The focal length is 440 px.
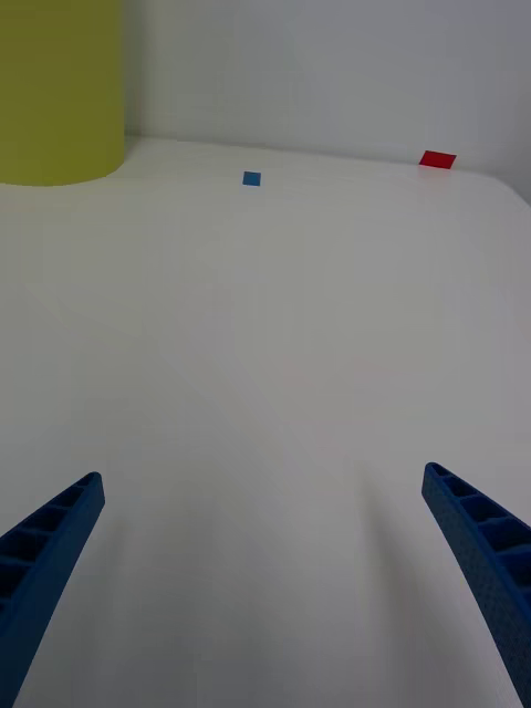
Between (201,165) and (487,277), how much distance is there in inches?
12.74

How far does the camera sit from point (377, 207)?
0.459 meters

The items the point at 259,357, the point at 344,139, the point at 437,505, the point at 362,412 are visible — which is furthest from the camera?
the point at 344,139

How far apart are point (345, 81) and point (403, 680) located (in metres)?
0.566

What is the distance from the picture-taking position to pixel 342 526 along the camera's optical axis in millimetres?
193

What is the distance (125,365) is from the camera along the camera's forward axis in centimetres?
25.1

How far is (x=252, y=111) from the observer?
525 millimetres

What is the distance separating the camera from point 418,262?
0.380 meters

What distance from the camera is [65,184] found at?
1.363 ft

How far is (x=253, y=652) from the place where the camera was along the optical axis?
0.154 m

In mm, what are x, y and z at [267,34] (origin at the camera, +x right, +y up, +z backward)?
(7, 356, -474)

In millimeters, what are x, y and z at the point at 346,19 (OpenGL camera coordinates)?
(93, 367, -466)

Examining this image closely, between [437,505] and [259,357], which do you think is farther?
[259,357]

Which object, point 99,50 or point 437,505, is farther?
point 99,50

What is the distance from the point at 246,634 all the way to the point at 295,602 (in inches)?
0.88

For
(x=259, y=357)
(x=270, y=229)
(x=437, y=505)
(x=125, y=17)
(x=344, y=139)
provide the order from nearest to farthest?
(x=437, y=505)
(x=259, y=357)
(x=270, y=229)
(x=125, y=17)
(x=344, y=139)

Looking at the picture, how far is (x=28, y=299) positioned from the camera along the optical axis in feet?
0.935

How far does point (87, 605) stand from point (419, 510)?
14.7 centimetres

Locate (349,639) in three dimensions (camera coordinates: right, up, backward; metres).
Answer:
(0.033, -0.106, -0.160)

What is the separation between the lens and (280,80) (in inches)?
19.84

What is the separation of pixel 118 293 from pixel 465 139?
50.1 cm

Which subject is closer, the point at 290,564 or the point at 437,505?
the point at 437,505

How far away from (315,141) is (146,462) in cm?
49.0
